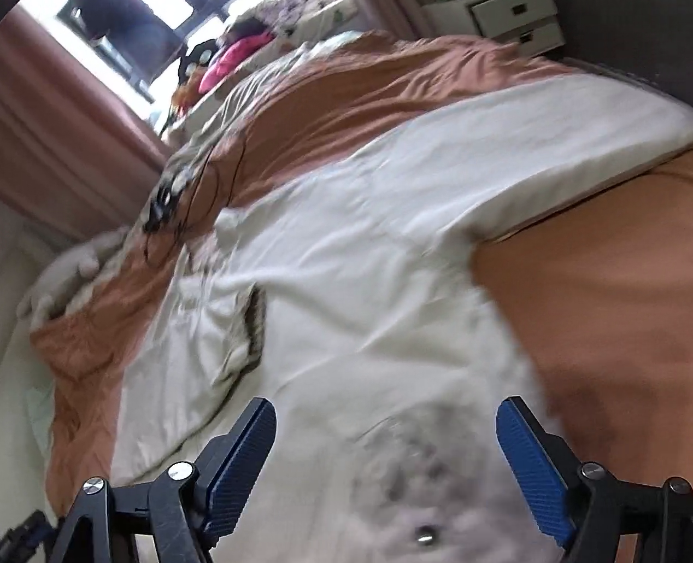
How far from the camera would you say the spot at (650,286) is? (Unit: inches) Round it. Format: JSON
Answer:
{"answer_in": 6}
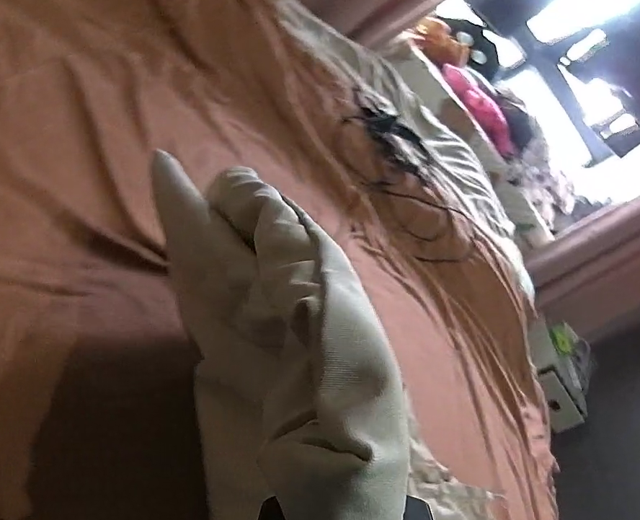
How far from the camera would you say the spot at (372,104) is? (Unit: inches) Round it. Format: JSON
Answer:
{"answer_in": 38}
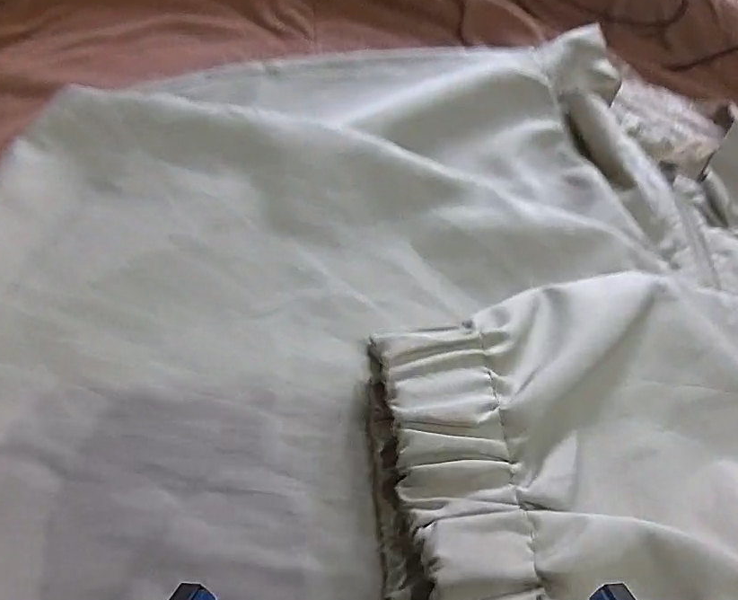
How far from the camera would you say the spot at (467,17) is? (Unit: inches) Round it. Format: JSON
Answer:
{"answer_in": 13}
